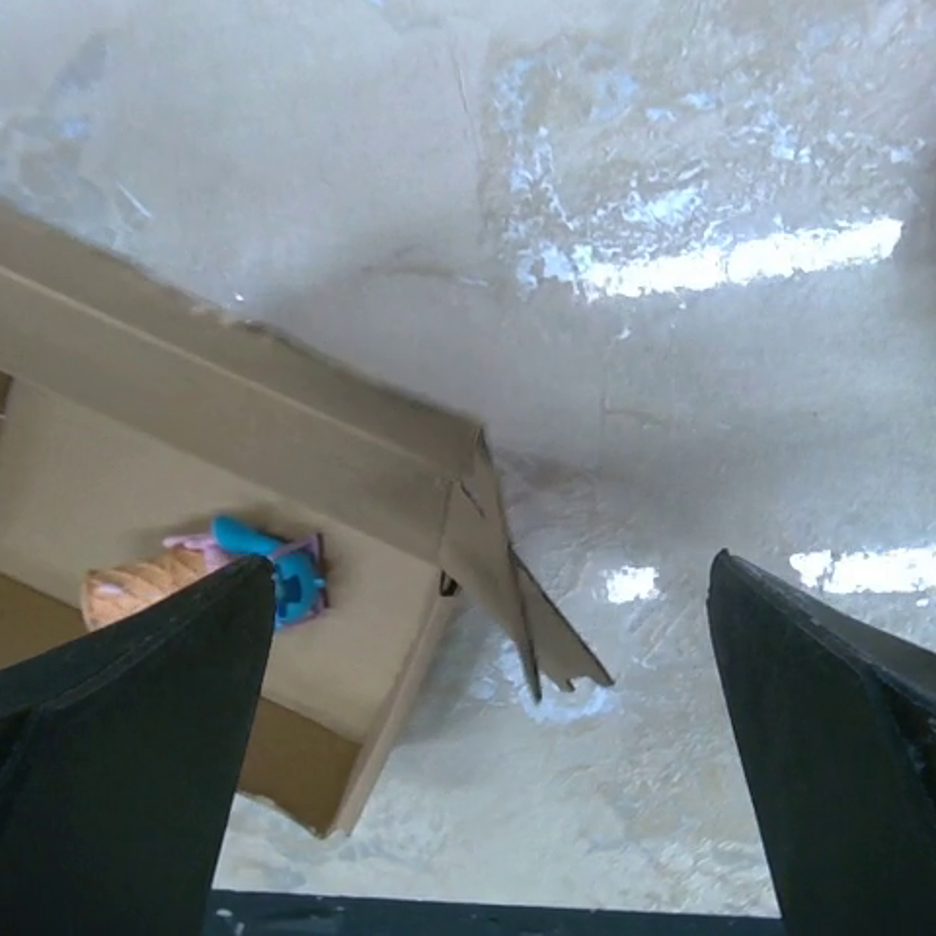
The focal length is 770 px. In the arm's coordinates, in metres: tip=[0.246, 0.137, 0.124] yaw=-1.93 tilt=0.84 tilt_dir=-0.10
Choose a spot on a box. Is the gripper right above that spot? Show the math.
Box: pixel (22, 463)
Spot straight below the gripper: (586, 510)
Gap right in the picture: about -0.219 m
Gap up in the picture: about 0.014 m
Picture right, in the arm's axes = (cos(yaw), sin(yaw)) = (cos(-1.93), sin(-1.93)) = (-0.352, -0.936)
Picture up, in the arm's axes = (-sin(yaw), cos(yaw)) = (0.936, -0.352)
Move = gap right * picture right + gap up * picture up = -0.219 * (-0.352, -0.936) + 0.014 * (0.936, -0.352) = (0.090, 0.200) m
Goal = tip + move = (0.246, 0.137) + (0.090, 0.200) = (0.336, 0.337) m
Length of the move = sqrt(0.090^2 + 0.200^2) = 0.219 m
Lined up (within 0.02 m)? 0.219 >= 0.02, so no
